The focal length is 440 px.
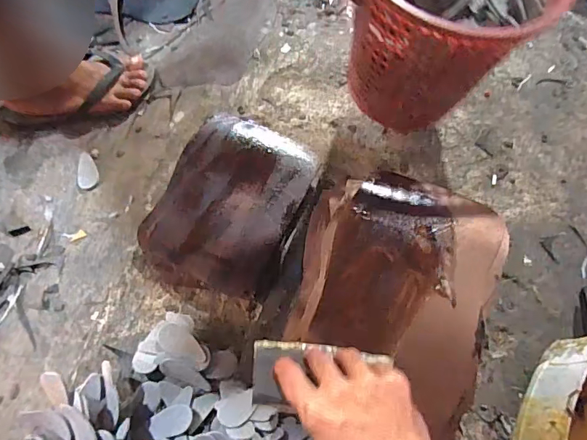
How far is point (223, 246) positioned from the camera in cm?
63.2

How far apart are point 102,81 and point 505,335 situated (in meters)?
0.766

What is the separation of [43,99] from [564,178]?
88.5 centimetres

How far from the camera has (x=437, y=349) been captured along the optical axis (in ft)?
1.448

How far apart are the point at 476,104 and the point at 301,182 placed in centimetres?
35.8

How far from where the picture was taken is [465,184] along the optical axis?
72.6 centimetres

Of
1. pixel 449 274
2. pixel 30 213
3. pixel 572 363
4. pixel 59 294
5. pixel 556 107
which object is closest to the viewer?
pixel 449 274

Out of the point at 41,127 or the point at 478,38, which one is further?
the point at 41,127

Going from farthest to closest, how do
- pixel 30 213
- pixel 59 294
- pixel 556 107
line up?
pixel 556 107 → pixel 30 213 → pixel 59 294

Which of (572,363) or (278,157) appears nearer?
(572,363)

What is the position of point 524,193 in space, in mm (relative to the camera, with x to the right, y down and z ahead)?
(378, -43, 722)

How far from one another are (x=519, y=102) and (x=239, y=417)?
70.0cm

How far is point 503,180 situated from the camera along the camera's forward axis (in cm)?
73.2

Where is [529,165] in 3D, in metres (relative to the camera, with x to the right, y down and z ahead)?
(0.395, -0.092, 0.740)

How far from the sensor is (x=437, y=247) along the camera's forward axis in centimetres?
48.8

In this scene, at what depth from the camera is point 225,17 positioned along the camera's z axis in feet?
2.810

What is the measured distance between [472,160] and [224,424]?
0.557 m

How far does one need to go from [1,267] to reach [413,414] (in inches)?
25.05

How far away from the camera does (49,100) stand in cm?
75.3

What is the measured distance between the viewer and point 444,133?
756 mm

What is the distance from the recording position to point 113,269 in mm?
635

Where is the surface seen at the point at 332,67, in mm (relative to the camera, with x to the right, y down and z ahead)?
(70, -275, 795)

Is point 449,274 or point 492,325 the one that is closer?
point 449,274
